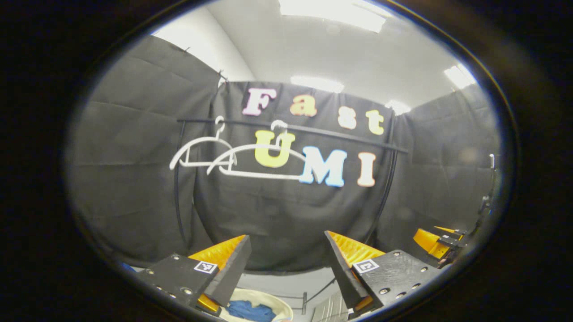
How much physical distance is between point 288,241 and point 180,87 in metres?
1.744

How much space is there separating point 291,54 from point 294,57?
100 millimetres

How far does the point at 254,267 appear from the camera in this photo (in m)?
0.946

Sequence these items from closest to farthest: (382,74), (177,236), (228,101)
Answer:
(177,236), (228,101), (382,74)

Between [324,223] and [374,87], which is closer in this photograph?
[324,223]

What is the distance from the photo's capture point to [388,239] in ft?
2.371

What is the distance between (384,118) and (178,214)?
5.649 feet

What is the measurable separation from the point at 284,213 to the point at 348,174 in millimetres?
606

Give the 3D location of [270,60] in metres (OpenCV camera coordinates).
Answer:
(-0.339, -2.401, 2.198)

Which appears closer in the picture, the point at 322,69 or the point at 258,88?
the point at 258,88

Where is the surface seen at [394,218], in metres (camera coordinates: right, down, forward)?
(0.792, 0.469, 0.743)

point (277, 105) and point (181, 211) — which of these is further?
point (277, 105)

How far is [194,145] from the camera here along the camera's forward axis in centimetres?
106.6

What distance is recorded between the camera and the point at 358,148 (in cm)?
102.6

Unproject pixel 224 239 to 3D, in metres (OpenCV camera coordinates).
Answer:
(-0.558, 0.778, 1.011)

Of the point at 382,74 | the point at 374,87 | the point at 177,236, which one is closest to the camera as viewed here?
the point at 177,236

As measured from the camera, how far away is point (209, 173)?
1.080 m

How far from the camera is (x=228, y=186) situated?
106.7 centimetres

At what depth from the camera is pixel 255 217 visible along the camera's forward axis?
1.031 m

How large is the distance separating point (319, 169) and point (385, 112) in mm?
888

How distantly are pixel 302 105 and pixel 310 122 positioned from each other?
8.42 inches

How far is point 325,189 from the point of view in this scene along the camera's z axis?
1037 mm

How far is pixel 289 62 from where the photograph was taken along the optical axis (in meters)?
2.187
